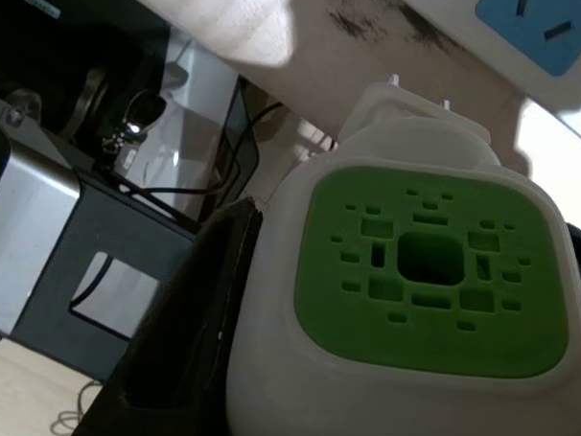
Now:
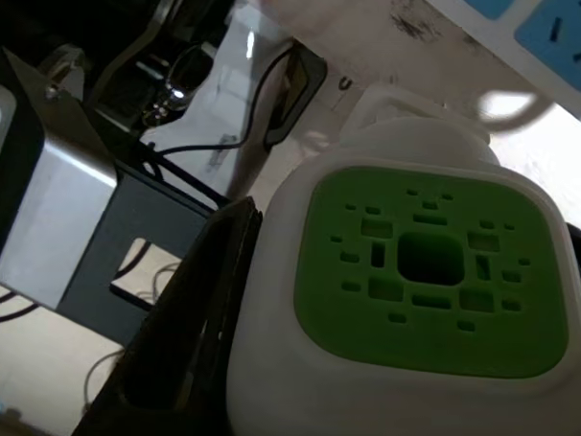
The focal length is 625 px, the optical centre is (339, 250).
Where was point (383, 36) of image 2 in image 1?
[321, 38]
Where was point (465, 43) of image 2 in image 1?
[415, 42]
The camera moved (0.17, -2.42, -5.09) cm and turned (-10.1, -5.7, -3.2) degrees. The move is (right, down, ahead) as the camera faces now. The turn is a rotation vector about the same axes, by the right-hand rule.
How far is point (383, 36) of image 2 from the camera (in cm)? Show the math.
In image 1: (321, 38)
Lens distortion: small
Without the rotation = (321, 38) rotated by (10.1, 5.7, 3.2) degrees = (401, -94)
Disparity in y = -94 - 36 = -130 px
Pixels from centre = -94 - 250 = -344 px
Depth = (focal length * move down - pixels from centre * move ahead) / disparity = (625 * (-2.42) - (-344) * (-5.09)) / (-130) = (-1512.5 - 1750.96) / (-130) = -3263.46 / (-130) = 25.1 cm
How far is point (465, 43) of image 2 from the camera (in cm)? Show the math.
In image 1: (415, 42)
Lens distortion: small
Without the rotation = (415, 42) rotated by (10.1, 5.7, 3.2) degrees = (504, -88)
Disparity in y = -88 - 43 = -131 px
Pixels from centre = -88 - 250 = -338 px
Depth = (focal length * move down - pixels from centre * move ahead) / disparity = (625 * (-2.42) - (-338) * (-5.09)) / (-131) = (-1512.5 - 1720.42) / (-131) = -3232.92 / (-131) = 24.7 cm
